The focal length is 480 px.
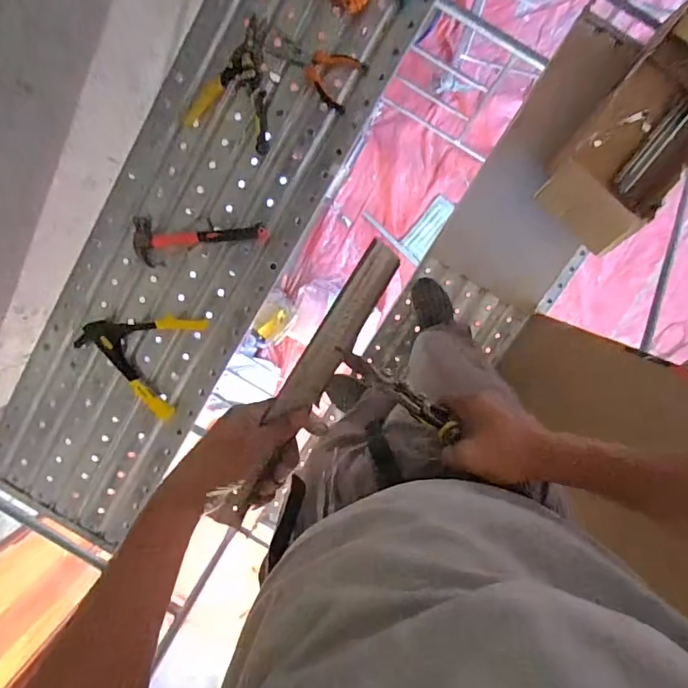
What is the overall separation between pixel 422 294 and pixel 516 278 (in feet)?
0.844

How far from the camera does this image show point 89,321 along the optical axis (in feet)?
3.275

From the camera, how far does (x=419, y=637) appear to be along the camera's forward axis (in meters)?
0.271

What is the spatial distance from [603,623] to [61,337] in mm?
1079

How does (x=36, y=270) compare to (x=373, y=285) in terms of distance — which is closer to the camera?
(x=373, y=285)

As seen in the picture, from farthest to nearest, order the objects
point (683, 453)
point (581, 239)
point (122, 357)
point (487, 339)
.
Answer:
point (487, 339), point (581, 239), point (122, 357), point (683, 453)

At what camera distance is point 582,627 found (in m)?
0.229

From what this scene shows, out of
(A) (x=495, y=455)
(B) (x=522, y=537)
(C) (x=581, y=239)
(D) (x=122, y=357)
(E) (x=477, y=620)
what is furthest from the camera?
(C) (x=581, y=239)

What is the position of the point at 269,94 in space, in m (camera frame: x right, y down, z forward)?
(-0.140, -0.468, 0.905)

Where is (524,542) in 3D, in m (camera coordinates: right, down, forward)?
(0.132, 0.145, 0.353)

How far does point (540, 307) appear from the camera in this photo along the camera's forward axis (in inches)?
52.68

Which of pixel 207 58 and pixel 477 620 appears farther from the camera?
pixel 207 58

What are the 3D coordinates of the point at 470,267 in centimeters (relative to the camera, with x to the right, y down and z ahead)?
(34.8, -21.0, 132.2)

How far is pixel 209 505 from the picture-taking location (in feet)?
1.543

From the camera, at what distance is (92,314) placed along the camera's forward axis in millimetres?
1001

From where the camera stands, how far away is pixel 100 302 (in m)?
0.995

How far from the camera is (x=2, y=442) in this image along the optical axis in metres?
1.061

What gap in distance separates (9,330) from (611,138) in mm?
1511

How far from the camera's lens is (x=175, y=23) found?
1.034m

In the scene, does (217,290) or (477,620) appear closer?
(477,620)

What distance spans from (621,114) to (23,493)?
5.599ft

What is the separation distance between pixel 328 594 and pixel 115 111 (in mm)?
1057

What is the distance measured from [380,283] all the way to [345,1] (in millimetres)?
633
